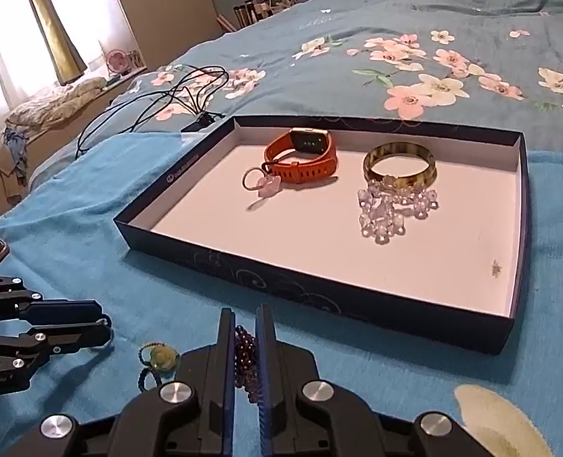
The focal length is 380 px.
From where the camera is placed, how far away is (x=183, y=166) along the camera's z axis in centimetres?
36.0

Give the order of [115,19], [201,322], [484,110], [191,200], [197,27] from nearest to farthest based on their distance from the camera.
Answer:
[201,322] → [191,200] → [484,110] → [115,19] → [197,27]

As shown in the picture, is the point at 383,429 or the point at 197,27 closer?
the point at 383,429

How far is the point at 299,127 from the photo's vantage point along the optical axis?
37.4cm

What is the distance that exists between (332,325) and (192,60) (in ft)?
3.993

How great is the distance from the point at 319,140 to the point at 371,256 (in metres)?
0.142

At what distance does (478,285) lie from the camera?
0.206 metres

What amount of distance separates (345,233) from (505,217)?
4.73 inches

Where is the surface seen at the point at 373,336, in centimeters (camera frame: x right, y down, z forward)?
(5.1, 5.9, 20.2)

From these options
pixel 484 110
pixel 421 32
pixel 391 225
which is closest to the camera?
pixel 391 225

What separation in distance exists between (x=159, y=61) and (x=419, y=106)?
2.397 meters

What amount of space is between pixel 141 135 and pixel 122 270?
11.78 inches

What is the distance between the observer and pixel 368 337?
0.661ft

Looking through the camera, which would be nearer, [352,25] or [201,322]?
[201,322]

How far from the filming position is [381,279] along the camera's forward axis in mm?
230

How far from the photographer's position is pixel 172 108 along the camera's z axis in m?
0.887

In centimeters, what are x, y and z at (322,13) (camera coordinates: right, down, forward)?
(17.9, -84.5, 133.3)

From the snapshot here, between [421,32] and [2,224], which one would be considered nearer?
[2,224]

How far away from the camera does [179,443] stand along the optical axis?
6.8cm

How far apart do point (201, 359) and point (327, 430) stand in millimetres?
39

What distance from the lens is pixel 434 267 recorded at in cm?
22.6

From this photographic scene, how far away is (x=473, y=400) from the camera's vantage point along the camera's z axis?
0.512ft

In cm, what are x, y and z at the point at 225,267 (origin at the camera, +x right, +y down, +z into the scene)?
(-3.7, 2.5, 24.7)
